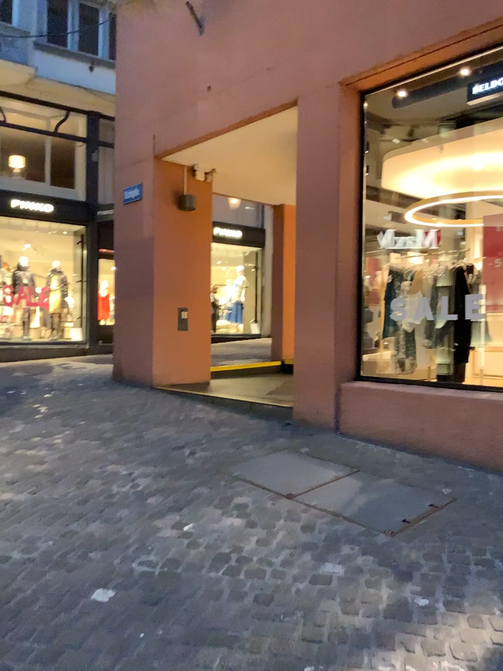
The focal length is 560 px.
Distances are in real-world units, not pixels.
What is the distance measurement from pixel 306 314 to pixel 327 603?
2.99m

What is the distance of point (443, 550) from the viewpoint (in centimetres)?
265

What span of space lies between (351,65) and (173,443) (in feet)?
11.4

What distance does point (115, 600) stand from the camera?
2.27 meters

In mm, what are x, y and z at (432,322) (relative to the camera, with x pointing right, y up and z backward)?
(1555, 49, -4750)

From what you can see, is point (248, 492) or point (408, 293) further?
point (408, 293)

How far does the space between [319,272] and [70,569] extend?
3166 millimetres

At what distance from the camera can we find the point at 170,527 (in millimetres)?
2957

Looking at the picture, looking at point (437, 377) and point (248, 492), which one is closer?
point (248, 492)

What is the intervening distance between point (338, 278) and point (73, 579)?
321 cm

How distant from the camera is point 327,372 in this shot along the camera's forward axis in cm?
486

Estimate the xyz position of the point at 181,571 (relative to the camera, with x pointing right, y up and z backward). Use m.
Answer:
(-0.31, -1.09, -2.49)

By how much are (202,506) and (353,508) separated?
87 centimetres

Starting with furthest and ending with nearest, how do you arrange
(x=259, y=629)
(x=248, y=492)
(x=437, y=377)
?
(x=437, y=377) → (x=248, y=492) → (x=259, y=629)

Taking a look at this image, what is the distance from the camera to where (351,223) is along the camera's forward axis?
189 inches

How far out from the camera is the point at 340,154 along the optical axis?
482 cm

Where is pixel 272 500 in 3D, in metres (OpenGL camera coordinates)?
(0.13, -1.03, -3.31)

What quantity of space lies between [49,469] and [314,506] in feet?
6.22

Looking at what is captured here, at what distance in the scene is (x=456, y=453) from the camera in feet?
13.1

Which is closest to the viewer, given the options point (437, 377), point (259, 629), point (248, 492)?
point (259, 629)

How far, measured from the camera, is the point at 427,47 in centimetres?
421

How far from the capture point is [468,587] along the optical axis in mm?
2326
